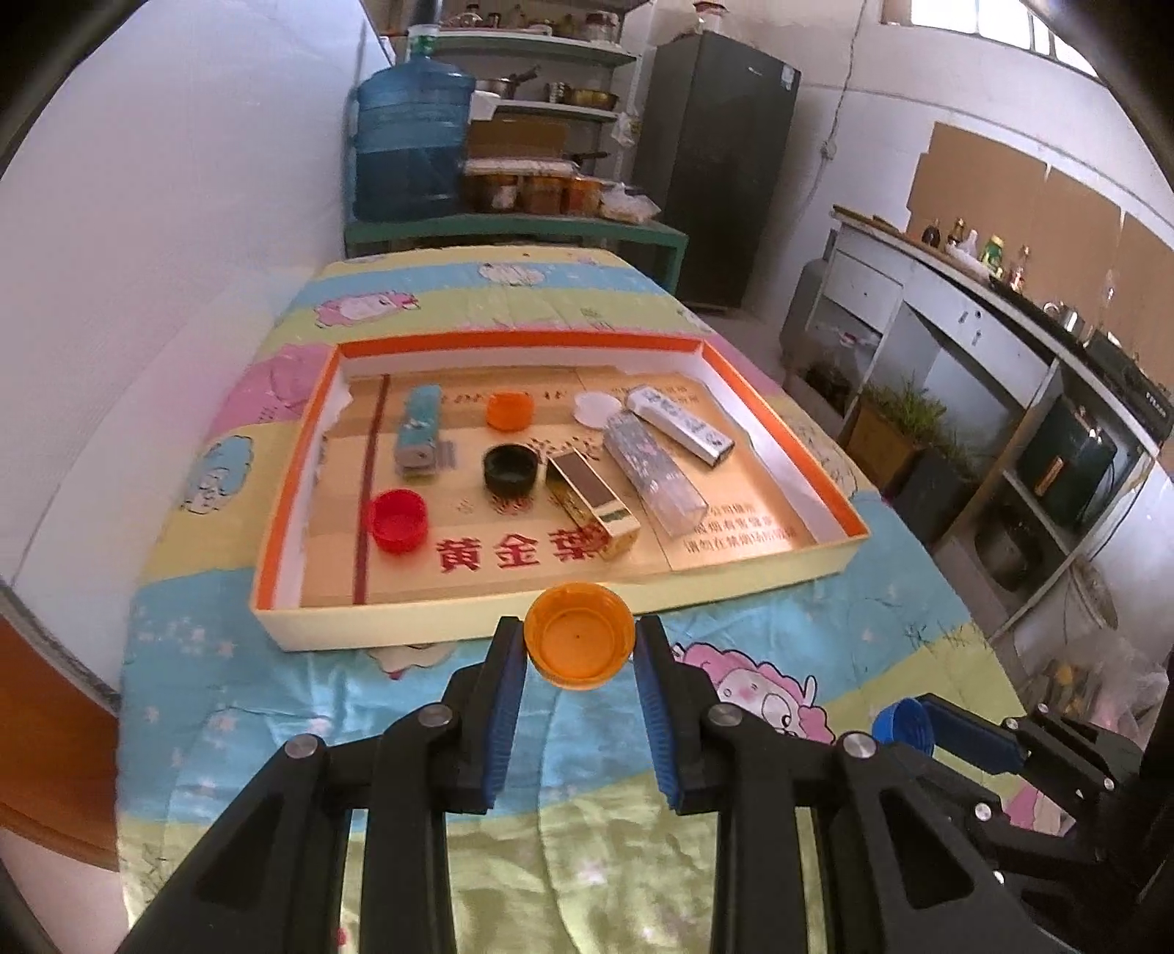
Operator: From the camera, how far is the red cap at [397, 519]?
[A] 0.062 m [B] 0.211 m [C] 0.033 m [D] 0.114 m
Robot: B
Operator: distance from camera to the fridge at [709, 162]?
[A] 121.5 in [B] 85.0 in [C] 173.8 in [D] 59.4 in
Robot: D
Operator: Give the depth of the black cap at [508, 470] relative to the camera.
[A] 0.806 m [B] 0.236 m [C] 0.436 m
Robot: B
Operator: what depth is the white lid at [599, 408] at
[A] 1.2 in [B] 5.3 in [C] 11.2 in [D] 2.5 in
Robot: C
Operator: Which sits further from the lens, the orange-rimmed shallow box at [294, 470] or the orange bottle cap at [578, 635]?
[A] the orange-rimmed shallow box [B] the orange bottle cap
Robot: A
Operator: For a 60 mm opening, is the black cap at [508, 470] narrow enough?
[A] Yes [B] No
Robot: A
